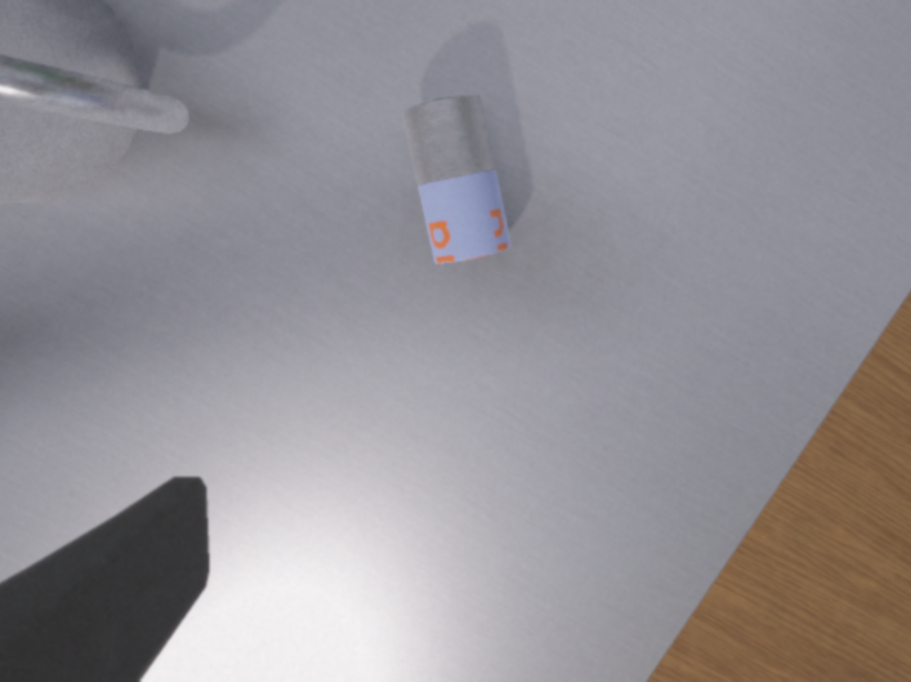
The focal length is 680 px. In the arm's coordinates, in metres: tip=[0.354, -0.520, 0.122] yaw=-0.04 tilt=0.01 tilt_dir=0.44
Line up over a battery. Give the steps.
Battery: pixel (457, 178)
Spot straight below the gripper: (523, 331)
Offset right in the image ≈ -0.023 m
Offset up in the image ≈ 0.053 m
Image right, in the arm's axes = (cos(yaw), sin(yaw)) = (cos(-0.04), sin(-0.04)) = (0.999, -0.040)
Image up, in the arm's axes = (-sin(yaw), cos(yaw)) = (0.040, 0.999)
Move = offset right × image right + offset up × image up = -0.023 × (0.999, -0.040) + 0.053 × (0.040, 0.999) = (-0.021, 0.054) m
Target = tip + move = (0.354, -0.520) + (-0.021, 0.054) = (0.333, -0.466) m
Distance to move = √((-0.021)² + 0.054²) = 0.058 m
Lined up to begin with (within 0.02 m)? 0.058 ≥ 0.02, so no
